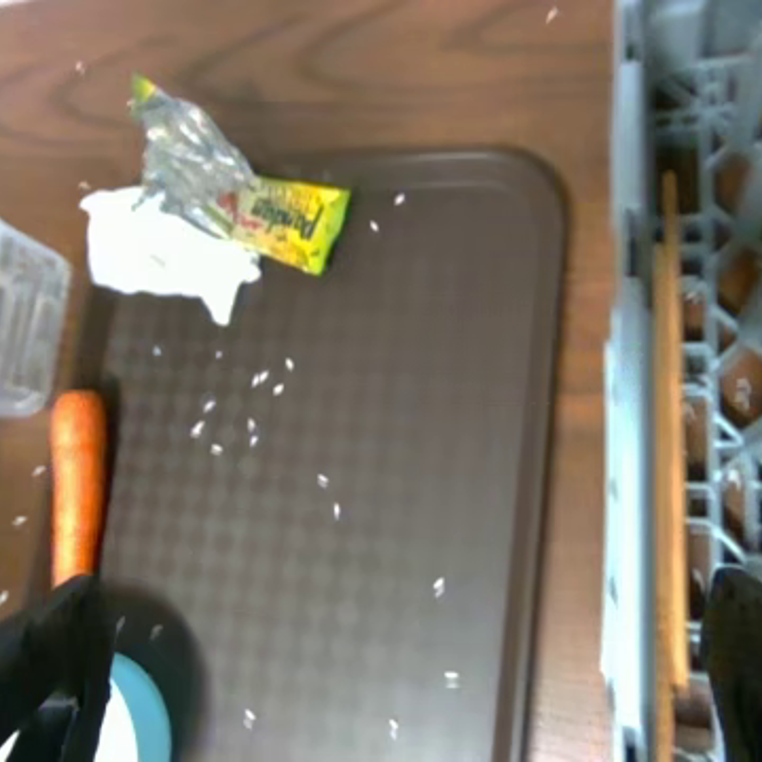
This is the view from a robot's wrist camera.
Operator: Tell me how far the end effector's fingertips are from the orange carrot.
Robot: Approx. 14.5 in
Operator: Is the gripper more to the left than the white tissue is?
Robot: No
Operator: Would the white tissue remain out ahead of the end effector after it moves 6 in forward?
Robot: Yes
